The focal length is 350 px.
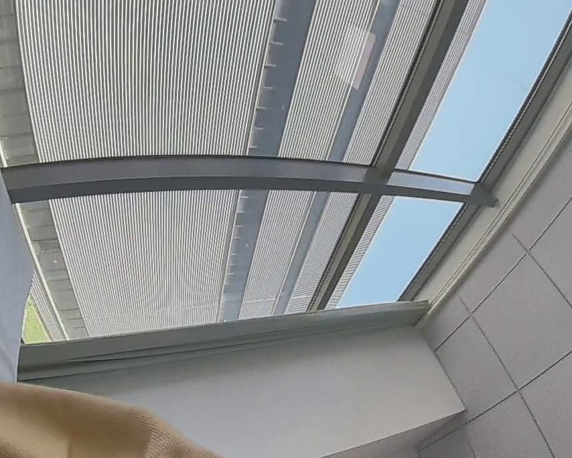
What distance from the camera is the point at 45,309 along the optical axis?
4.817 feet

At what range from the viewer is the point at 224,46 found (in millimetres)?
1224

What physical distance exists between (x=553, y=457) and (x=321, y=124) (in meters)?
2.300

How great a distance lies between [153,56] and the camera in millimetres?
1152

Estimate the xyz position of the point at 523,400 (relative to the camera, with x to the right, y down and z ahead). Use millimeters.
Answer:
(1554, 989, 1800)

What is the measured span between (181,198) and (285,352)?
125.4cm

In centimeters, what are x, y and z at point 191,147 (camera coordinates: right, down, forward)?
(-38.5, -34.7, 144.1)

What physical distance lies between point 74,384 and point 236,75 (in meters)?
1.709

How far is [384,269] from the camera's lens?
8.053ft

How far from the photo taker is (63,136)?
118.7 centimetres

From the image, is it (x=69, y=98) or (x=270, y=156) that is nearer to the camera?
(x=69, y=98)

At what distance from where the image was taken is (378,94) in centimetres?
157.8

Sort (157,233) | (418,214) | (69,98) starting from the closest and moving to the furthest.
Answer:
(69,98) < (157,233) < (418,214)

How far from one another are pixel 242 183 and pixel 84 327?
1152mm

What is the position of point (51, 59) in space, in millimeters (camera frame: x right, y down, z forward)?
(-748, -611, 1001)

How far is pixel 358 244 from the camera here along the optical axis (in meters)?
2.107

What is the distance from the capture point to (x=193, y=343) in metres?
1.860

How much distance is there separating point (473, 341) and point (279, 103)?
6.695ft

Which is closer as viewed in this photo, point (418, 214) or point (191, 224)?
point (191, 224)

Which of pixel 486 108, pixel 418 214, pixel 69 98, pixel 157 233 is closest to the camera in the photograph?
pixel 69 98

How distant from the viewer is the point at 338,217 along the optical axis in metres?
1.927

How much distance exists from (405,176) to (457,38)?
0.735 meters

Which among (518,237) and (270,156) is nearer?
(270,156)
